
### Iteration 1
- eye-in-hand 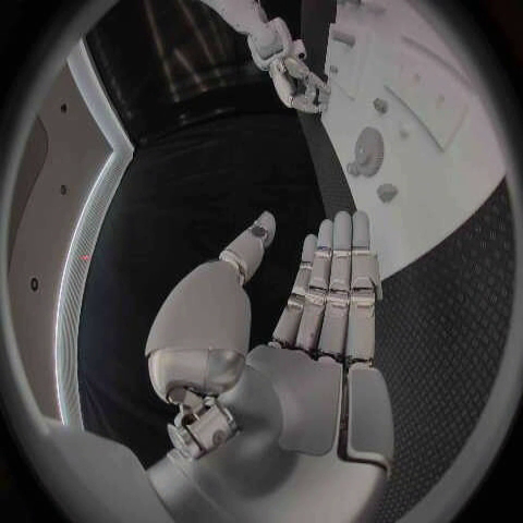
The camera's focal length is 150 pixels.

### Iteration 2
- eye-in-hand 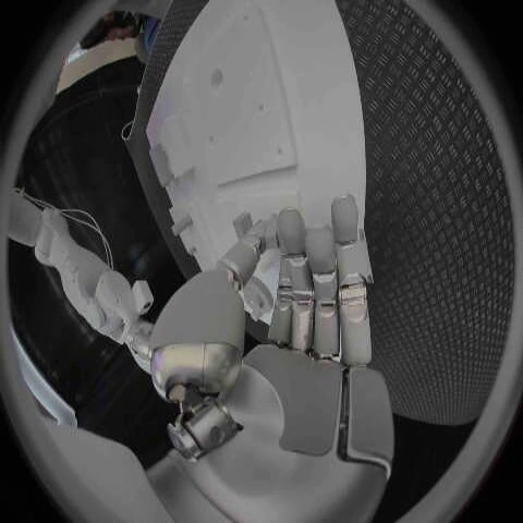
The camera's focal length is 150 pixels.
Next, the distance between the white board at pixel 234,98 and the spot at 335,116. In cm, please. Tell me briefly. Roughly 8.0 cm in a straight line.
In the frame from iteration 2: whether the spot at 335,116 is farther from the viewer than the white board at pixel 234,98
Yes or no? no
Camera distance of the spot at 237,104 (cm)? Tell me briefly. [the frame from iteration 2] About 9.5 cm from the camera.
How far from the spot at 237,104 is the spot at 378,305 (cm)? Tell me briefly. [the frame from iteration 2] Close to 19.6 cm.
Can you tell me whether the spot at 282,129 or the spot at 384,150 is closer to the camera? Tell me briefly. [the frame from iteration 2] Closer: the spot at 384,150
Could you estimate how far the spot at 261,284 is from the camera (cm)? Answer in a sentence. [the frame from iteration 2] The depth is 21.6 cm.
